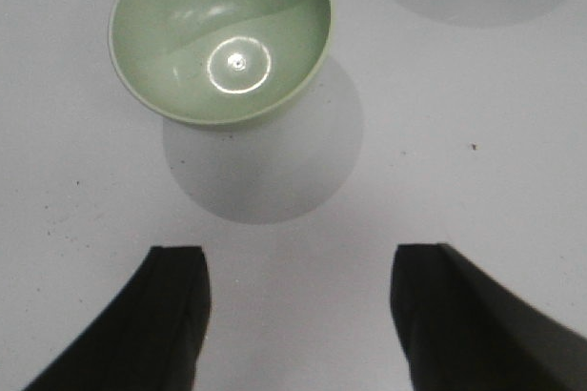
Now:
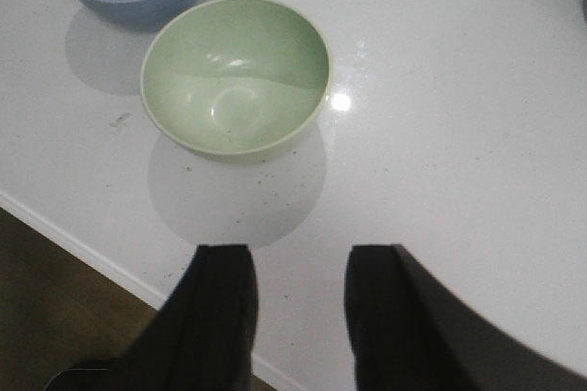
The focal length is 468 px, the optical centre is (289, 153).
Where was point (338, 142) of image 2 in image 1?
[124, 149]
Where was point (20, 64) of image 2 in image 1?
out of view
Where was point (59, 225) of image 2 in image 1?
out of view
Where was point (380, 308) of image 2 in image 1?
on the gripper
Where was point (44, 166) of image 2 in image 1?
out of view
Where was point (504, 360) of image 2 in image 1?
on the gripper
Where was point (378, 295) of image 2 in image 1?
on the gripper
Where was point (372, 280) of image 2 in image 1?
on the gripper
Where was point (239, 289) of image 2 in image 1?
on the gripper
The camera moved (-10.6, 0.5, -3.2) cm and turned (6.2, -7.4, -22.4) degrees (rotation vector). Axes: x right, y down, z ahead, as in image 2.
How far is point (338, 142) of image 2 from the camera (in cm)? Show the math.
Match in image 1: (124, 149)
Lens distortion: small
Without the rotation = (124, 149) rotated by (-6.2, 7.4, 22.4) degrees = (192, 149)
Shift in x = 192 - 338 = -146 px
Pixels from centre = 192 - 289 = -97 px
Depth = (focal length · move right - pixels from centre · move ahead) / shift = (468 · (-10.6) - (-97) · (-3.2)) / (-146) = (-4960.8 - 310.4) / (-146) = -5271.2 / (-146) = 36.1 cm
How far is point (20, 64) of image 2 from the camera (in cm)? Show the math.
Match in image 1: out of view, so can't triangulate
Depth by eye ≈ 41.1 cm
